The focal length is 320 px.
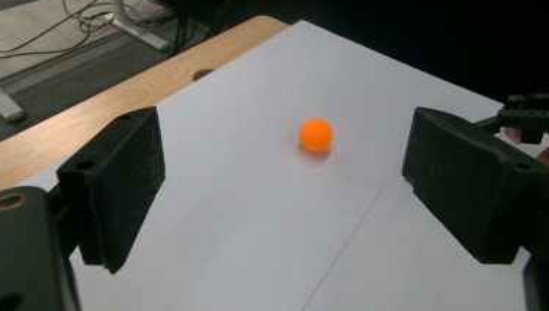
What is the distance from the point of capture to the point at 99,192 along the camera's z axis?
0.068 meters

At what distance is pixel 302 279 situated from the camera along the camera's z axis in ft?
0.938

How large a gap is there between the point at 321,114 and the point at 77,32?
195.5cm

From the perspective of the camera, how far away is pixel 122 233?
0.254ft

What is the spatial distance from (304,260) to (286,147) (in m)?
0.146

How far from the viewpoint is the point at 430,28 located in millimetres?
1050

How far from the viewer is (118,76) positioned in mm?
1565

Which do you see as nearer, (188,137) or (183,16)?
(188,137)

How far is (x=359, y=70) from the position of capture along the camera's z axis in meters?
0.535

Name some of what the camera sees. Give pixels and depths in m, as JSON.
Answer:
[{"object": "ball", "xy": [315, 134], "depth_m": 0.369}]

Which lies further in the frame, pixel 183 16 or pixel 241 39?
pixel 183 16

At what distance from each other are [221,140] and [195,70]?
0.193 m

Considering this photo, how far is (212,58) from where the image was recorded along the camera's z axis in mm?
553

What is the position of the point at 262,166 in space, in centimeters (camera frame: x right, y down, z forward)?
(-1.5, 1.3, 37.0)

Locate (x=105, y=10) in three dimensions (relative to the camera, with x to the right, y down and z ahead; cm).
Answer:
(-111.3, -95.1, 201.4)

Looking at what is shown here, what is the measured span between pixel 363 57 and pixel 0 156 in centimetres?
55.7

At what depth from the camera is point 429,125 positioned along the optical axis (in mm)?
94

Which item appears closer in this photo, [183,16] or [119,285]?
[119,285]
